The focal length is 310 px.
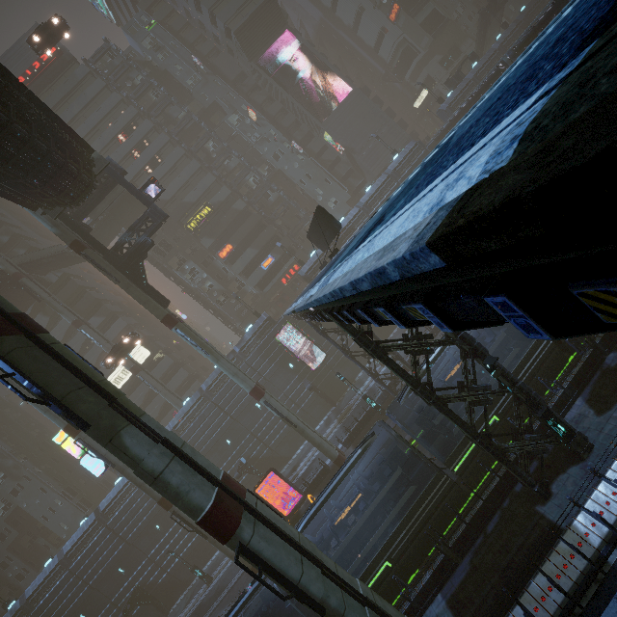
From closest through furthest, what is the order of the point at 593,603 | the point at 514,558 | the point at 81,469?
the point at 593,603 < the point at 514,558 < the point at 81,469

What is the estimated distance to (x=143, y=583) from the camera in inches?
1389

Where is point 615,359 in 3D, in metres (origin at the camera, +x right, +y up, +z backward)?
(13.37, -2.20, -13.44)

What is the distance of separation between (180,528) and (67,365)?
3617cm

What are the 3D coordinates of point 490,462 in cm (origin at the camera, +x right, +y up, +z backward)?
(870, -736, -1477)

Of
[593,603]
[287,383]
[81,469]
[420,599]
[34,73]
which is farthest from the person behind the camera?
[81,469]

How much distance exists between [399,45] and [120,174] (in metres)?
64.1

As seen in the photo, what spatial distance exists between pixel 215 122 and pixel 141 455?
56.6 meters

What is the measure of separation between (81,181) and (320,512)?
29.3m

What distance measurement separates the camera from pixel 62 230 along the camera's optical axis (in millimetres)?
23828

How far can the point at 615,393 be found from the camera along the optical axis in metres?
12.5

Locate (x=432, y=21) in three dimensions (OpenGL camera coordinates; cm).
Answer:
(2393, 5540, -5959)

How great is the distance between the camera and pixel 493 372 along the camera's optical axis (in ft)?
38.0

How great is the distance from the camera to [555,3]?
22.8m

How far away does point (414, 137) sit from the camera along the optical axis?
55.4m

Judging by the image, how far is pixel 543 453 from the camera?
11.8 m

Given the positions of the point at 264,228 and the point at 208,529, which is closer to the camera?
the point at 208,529

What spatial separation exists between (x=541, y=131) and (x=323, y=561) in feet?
45.9

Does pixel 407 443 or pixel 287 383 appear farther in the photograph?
pixel 287 383

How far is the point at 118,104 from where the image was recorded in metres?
46.2

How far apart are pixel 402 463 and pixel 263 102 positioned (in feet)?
193

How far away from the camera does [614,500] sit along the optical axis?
32.1 feet
